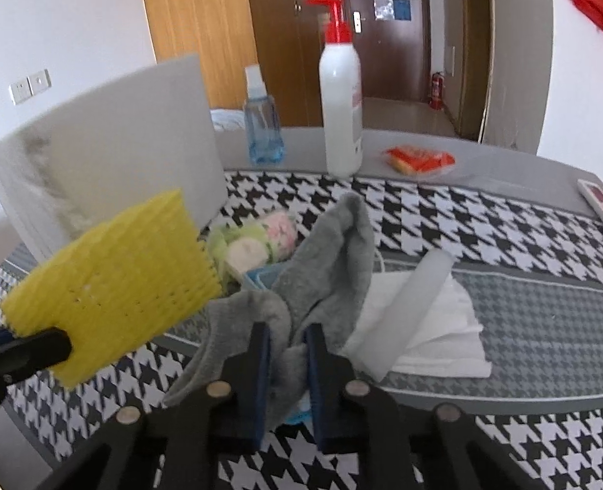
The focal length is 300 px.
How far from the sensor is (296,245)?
0.245 metres

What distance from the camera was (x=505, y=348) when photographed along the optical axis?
0.154 m

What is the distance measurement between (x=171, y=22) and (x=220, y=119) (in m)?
0.622

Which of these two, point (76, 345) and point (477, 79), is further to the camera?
point (477, 79)

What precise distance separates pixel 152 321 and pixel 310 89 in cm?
216.7

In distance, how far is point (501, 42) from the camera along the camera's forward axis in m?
1.119

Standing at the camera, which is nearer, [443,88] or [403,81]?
[443,88]

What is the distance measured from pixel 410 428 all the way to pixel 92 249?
0.453 ft

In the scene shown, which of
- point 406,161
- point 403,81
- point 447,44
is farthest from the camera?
point 403,81

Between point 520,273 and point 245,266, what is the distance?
21.9 cm

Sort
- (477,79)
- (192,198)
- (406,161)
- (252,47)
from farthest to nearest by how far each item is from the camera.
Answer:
(477,79) → (252,47) → (406,161) → (192,198)

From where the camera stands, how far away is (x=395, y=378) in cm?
15.3

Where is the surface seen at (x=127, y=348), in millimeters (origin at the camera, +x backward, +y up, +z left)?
(-130, -53, 90)

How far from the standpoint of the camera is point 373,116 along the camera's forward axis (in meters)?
2.772

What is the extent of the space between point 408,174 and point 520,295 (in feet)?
0.603

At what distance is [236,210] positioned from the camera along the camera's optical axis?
0.299m

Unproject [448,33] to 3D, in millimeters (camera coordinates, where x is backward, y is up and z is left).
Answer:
(-2328, 2277, -1603)

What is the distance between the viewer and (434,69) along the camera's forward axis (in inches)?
112.57

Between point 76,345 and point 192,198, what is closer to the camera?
point 76,345

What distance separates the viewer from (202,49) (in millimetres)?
1169

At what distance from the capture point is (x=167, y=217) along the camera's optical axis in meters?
0.132

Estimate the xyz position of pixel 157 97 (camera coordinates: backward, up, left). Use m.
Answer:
(-0.184, 0.111, 0.105)

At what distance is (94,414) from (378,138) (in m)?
0.457
